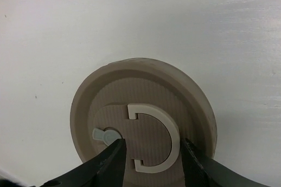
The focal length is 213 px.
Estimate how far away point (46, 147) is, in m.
0.220
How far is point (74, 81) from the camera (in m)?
0.180
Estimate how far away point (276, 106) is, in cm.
13.1
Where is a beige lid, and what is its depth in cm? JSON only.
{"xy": [143, 96], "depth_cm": 13.3}
